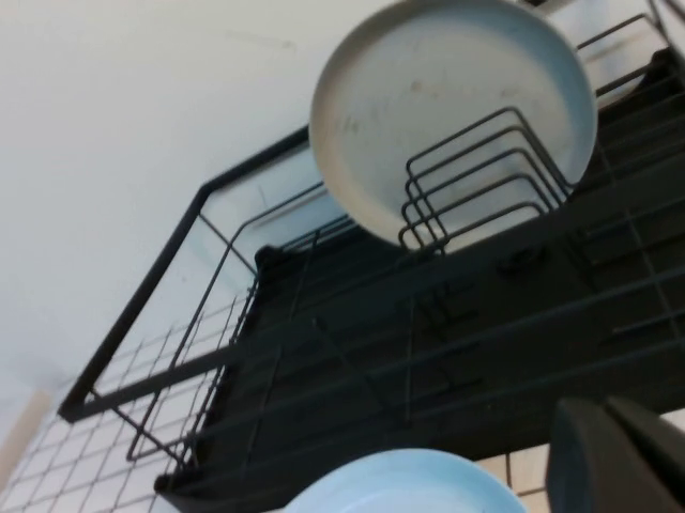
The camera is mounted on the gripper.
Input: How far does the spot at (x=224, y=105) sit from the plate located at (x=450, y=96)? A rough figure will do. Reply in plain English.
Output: Roughly 9 inches.
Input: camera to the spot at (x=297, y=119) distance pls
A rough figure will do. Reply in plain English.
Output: Close to 24 inches.
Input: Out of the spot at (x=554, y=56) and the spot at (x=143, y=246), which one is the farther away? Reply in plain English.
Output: I'd go with the spot at (x=143, y=246).
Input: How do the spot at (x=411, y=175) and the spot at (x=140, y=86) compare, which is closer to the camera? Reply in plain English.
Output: Pretty sure it's the spot at (x=411, y=175).
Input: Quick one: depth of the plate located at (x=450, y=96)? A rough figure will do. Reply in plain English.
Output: About 19 inches.
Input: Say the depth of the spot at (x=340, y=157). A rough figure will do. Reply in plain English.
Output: The camera is 20 inches from the spot at (x=340, y=157).
